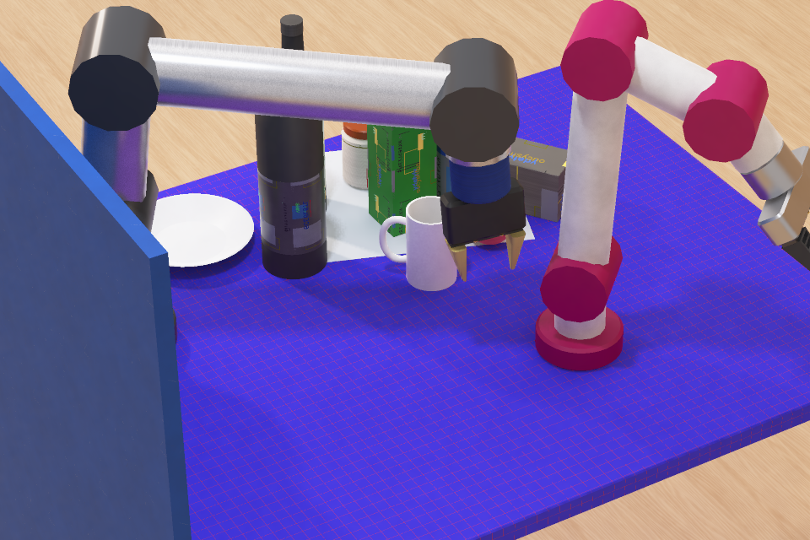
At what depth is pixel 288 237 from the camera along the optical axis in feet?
10.399

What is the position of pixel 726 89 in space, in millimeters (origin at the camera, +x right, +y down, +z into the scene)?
(371, -208, 2769)

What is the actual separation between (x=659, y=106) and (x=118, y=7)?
657 mm

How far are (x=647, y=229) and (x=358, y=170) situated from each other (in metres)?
0.413

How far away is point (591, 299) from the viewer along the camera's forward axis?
2978 mm

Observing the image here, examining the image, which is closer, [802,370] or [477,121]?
[477,121]

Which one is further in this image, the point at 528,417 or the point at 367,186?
the point at 367,186

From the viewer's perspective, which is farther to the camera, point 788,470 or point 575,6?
point 575,6

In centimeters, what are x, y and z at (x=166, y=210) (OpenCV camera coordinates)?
(-33.0, -8.2, 332.0)

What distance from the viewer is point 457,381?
3026mm

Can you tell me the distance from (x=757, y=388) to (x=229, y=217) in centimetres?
77.8

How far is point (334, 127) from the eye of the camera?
194.51 inches

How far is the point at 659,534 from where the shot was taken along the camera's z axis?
12.843ft

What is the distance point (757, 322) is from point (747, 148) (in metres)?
0.407

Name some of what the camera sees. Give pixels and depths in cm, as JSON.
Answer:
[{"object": "bottle", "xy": [291, 196], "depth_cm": 313.1}]

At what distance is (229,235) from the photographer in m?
3.284

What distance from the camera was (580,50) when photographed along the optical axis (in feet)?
9.119

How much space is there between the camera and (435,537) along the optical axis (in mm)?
2787
